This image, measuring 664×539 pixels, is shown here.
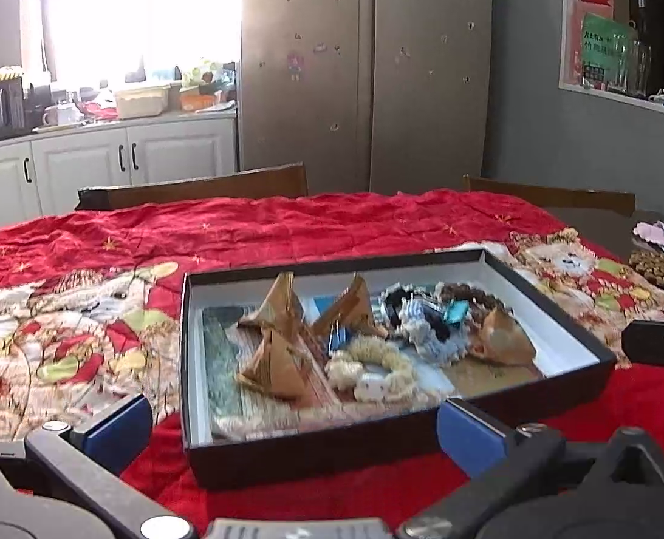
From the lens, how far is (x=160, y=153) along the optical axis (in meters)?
1.731

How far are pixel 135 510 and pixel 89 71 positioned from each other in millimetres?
2422

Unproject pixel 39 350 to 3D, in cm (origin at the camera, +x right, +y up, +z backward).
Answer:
(-26.4, -7.1, -34.2)

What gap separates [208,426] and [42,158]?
6.061 feet

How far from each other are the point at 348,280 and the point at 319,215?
0.243 meters

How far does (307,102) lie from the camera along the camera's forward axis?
1.441m

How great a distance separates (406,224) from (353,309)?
1.015 ft

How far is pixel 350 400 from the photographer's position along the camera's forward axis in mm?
310

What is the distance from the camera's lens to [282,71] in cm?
138.0

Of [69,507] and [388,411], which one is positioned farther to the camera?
[388,411]

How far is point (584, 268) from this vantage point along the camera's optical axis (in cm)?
54.0

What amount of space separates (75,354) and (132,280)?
0.459 ft

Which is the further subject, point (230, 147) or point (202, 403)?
point (230, 147)

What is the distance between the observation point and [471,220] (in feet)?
2.202

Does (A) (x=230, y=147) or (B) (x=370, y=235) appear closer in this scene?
(B) (x=370, y=235)

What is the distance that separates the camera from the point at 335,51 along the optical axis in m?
1.386

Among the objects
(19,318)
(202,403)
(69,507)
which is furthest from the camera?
(19,318)

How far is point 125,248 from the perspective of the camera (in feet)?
1.753

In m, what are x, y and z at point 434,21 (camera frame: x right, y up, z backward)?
(0.372, 0.876, -1.401)

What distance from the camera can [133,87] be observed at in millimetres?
1696

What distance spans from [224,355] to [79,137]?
1706mm

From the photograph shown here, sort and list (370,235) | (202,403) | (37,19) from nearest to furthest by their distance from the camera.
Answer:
(202,403)
(370,235)
(37,19)

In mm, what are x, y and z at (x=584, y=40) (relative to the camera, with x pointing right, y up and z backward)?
(773, 696, -1089)
